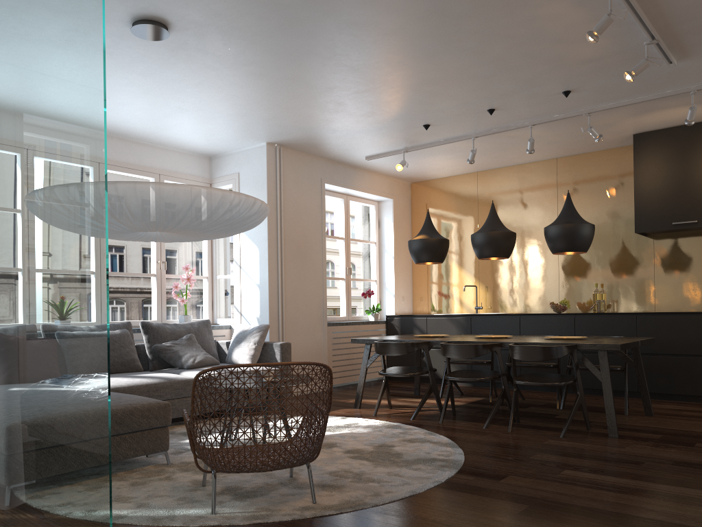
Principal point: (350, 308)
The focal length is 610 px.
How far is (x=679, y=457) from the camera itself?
3796 millimetres

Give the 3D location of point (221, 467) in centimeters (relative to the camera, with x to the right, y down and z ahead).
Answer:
(-60, 73, 281)

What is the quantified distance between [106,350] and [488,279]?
21.5ft

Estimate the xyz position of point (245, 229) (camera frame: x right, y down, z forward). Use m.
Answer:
(-0.70, -0.53, 4.01)

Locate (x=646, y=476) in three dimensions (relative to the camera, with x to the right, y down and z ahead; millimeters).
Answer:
(1648, 932, 3378)

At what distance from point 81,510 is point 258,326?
389 cm

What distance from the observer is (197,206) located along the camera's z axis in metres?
3.38

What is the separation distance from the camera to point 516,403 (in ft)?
16.2

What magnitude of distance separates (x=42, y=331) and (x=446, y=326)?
19.0 feet

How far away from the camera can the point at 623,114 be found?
5.80 metres

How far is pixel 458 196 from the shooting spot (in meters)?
8.29

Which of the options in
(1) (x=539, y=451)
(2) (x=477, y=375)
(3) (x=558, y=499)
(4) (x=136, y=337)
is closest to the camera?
(3) (x=558, y=499)

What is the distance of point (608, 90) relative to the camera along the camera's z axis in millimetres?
5168

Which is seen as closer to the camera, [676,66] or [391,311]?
[676,66]

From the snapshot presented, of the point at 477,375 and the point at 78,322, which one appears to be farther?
the point at 477,375

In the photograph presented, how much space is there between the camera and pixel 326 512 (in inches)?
111

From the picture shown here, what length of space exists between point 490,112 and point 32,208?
433 cm

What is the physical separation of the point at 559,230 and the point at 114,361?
12.9 ft

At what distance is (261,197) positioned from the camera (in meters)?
6.62

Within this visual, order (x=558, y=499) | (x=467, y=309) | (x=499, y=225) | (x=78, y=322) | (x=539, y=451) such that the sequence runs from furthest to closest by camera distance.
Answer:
1. (x=467, y=309)
2. (x=499, y=225)
3. (x=539, y=451)
4. (x=558, y=499)
5. (x=78, y=322)

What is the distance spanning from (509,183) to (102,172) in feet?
21.5

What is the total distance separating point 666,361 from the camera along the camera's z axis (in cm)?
607

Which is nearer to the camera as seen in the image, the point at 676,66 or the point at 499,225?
the point at 676,66
